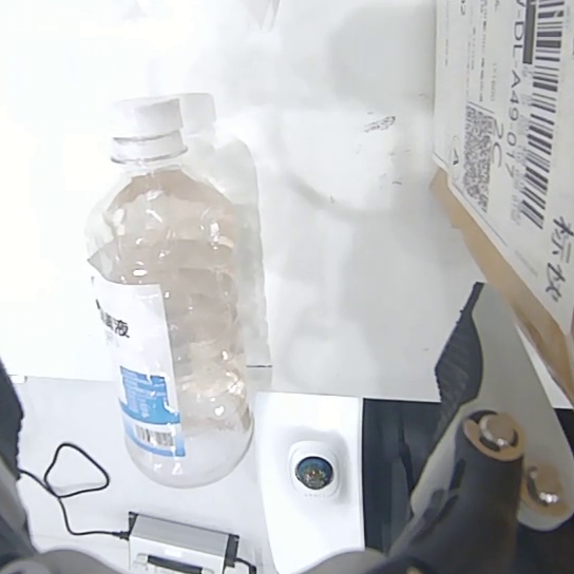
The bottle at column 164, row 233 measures 6.8 cm across.
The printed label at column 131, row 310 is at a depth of 20.5 cm.
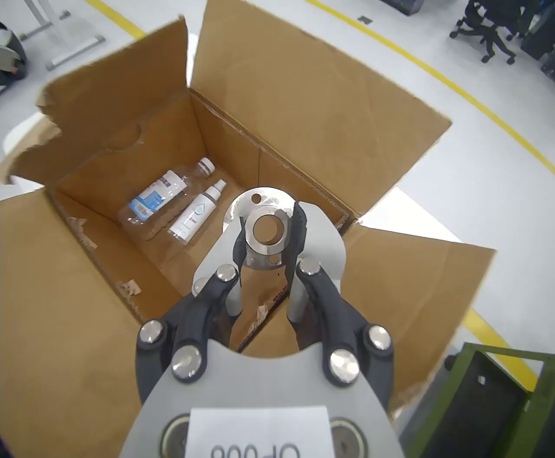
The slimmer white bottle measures 3.8 cm across.
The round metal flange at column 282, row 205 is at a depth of 13.3 cm.
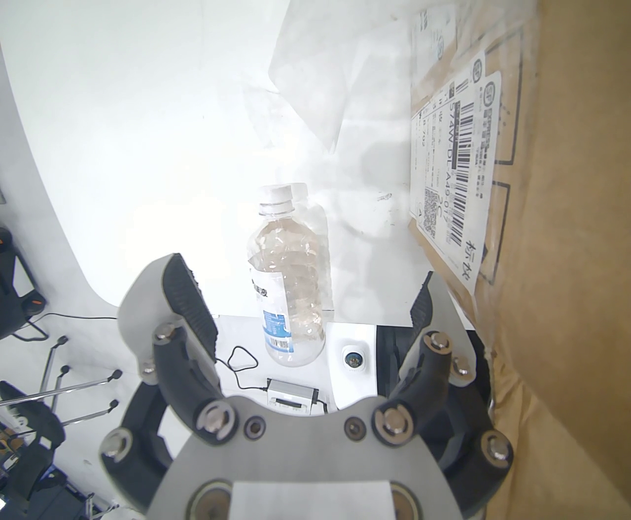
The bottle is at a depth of 21.6 cm.
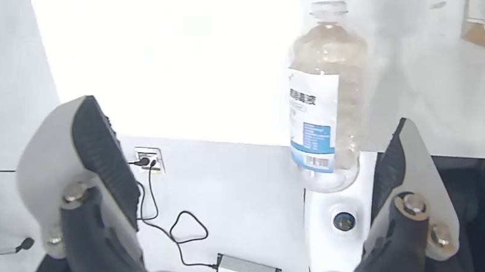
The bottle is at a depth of 25.2 cm.
